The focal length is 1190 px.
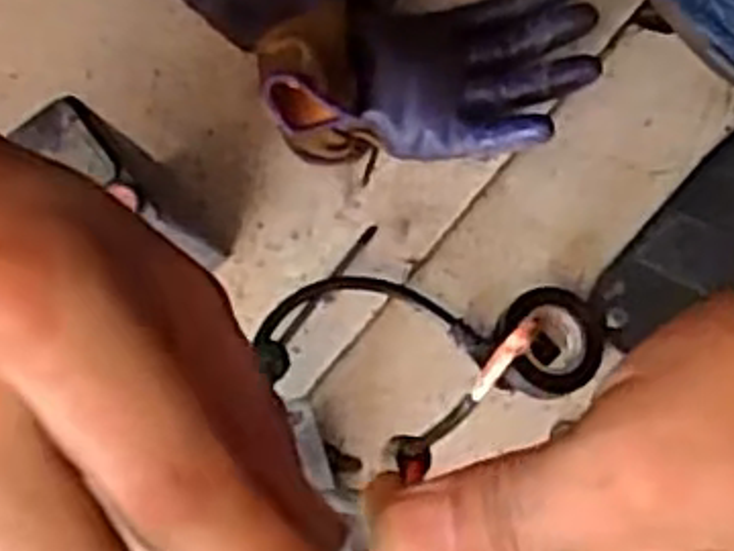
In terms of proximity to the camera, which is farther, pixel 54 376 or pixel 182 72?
pixel 182 72

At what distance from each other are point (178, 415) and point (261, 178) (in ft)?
1.676

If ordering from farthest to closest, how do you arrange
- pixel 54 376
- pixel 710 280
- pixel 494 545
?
pixel 710 280 > pixel 494 545 > pixel 54 376

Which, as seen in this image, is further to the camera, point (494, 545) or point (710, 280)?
point (710, 280)

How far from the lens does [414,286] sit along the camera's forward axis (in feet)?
2.299

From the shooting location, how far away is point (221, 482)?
0.709 feet

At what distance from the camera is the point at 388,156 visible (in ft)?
2.335

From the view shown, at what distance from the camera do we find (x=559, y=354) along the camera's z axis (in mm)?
676

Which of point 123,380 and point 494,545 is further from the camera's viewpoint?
point 494,545

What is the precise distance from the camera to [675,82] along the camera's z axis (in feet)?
2.305

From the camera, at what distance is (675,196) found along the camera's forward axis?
0.691 metres

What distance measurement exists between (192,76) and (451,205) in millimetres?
180

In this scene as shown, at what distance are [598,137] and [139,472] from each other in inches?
21.06

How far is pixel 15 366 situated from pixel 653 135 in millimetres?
548

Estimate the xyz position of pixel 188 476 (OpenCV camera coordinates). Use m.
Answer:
(-0.031, 0.035, 0.215)

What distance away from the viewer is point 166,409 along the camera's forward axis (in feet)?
0.709

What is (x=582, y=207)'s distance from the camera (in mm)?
698

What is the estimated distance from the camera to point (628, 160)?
0.701m

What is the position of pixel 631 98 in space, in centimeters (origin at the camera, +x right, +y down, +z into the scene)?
(16.0, -10.7, 70.6)

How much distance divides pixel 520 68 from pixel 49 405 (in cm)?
50.2

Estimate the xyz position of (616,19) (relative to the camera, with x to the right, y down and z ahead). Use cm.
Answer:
(15.2, -15.6, 70.6)

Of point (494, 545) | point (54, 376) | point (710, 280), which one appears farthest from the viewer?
point (710, 280)

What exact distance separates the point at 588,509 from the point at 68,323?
0.100 m
